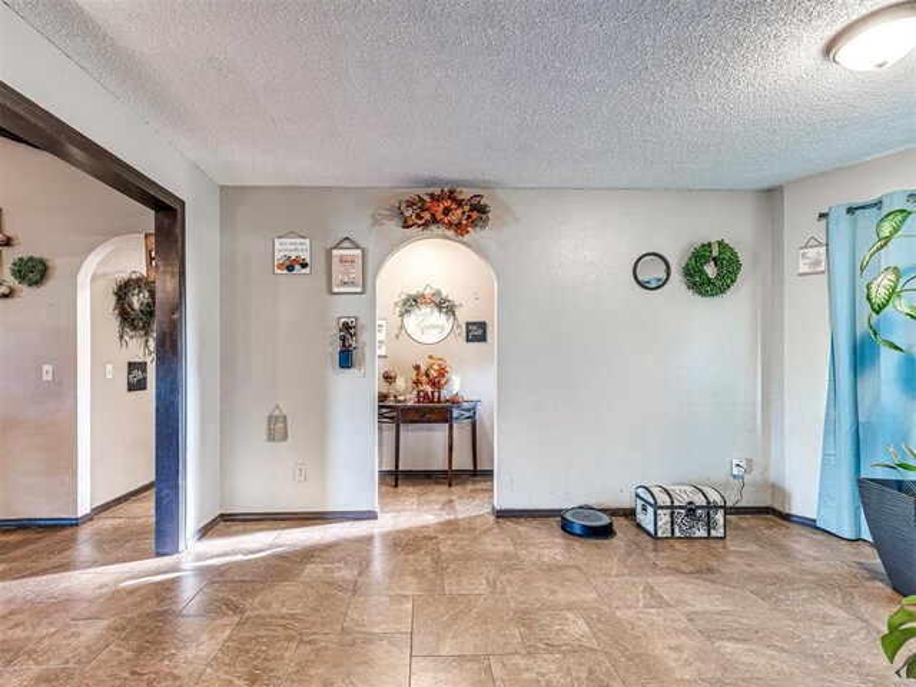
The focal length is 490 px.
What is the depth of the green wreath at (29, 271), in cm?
329.7
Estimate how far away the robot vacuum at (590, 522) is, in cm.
310.7
